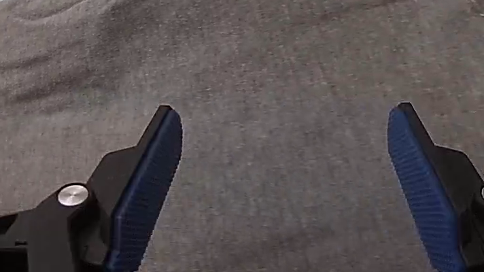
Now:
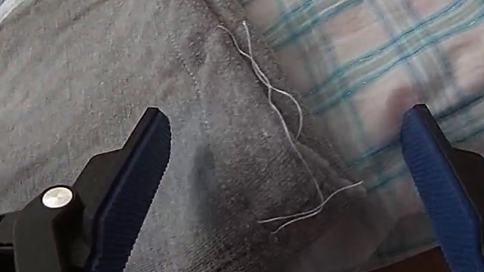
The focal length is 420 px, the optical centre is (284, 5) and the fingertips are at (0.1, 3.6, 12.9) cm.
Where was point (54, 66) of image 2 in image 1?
[299, 81]
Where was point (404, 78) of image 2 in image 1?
out of view
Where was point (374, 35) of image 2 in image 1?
out of view
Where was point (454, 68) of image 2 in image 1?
out of view
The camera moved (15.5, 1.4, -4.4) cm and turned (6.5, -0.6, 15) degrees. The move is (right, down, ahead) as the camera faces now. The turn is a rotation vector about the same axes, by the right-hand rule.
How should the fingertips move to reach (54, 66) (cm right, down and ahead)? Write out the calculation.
Match in image 1: (299, 81)
Lens distortion: too large to triangulate
Depth ≈ 21.8 cm
Right of the camera ≈ -13.5 cm
Down from the camera ≈ 3.6 cm
Offset = (right, down, depth) − fingertips = (-13.5, 3.6, 21.8) − (0.1, 3.6, 12.9) = (-13.6, 0.0, 8.9) cm
If I closed now, would that point be between the fingertips? no
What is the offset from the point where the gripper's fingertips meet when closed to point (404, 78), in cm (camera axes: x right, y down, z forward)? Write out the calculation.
Match in image 1: out of view, so can't triangulate
Depth ≈ 12.7 cm
Right of the camera ≈ 3.8 cm
Down from the camera ≈ 2.3 cm
Offset = (right, down, depth) − fingertips = (3.8, 2.3, 12.7) − (0.1, 3.6, 12.9) = (3.7, -1.3, -0.2) cm
If I closed now, would that point be between the fingertips? maybe
